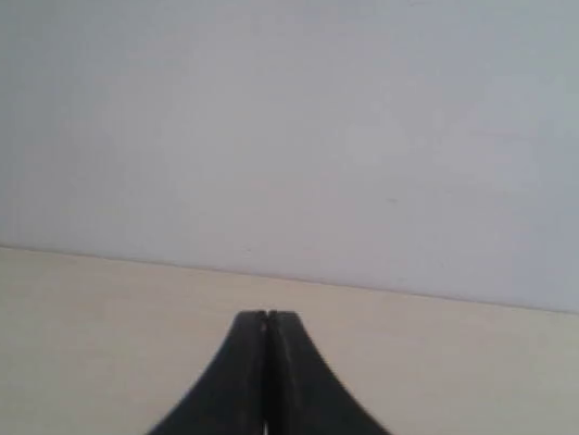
### how far away is pixel (153, 187) from the camera in this shot
Answer in inches.
25.3 inches

### how far away is pixel (564, 349) from the camera in this shot
Answer in inches.
23.6 inches

### how far away is pixel (532, 300) from the camera in this shot
Answer in inches.
27.1 inches

### how far away is pixel (453, 73) from the camera in this shot
Answer in inches.
22.4 inches

### how far away is pixel (506, 216) from the camera in this shot
Answer in inches.
25.2 inches

### how far away is pixel (467, 147) from the camera in this shot
Answer in inches.
23.8 inches

